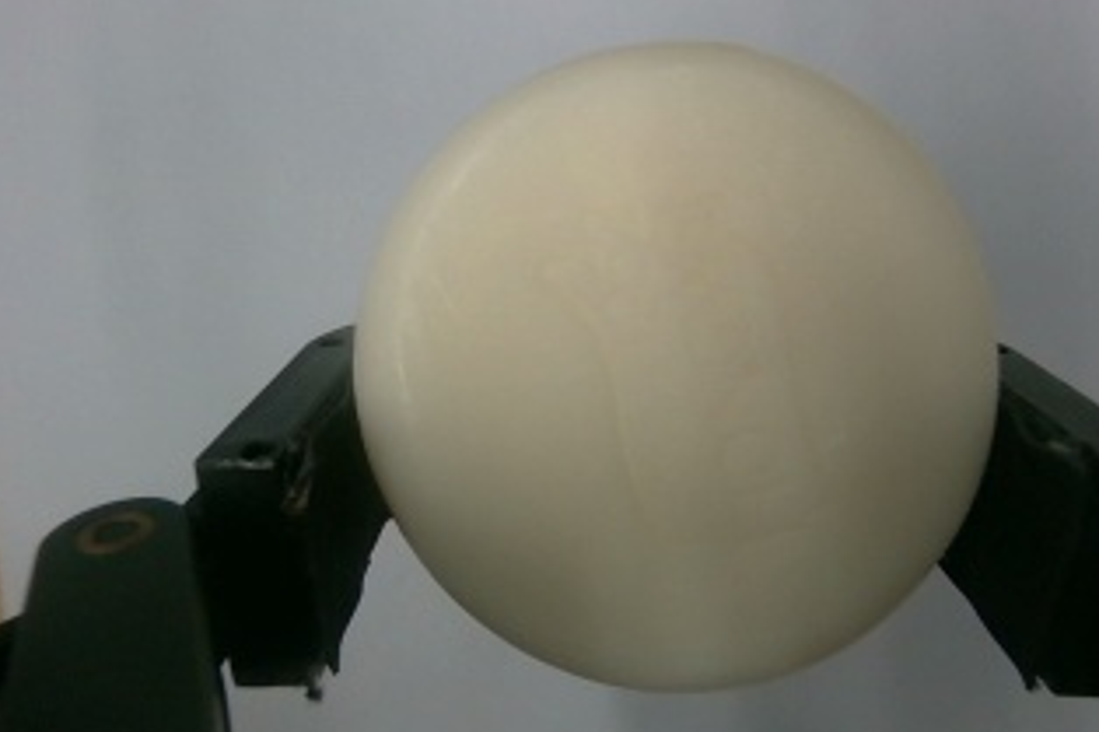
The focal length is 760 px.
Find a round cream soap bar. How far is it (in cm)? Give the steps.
Position in the image: (673, 362)
Edge pixels: (675, 47), (675, 688)
Size in pixels = 688 - 47 = 641 px
True size ≈ 5.6 cm
Depth = focal length · true size / size in pixels = 760 · 5.6 / 641 = 6.6 cm
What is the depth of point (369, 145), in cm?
17.4
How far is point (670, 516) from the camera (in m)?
0.06
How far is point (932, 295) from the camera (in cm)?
6.3
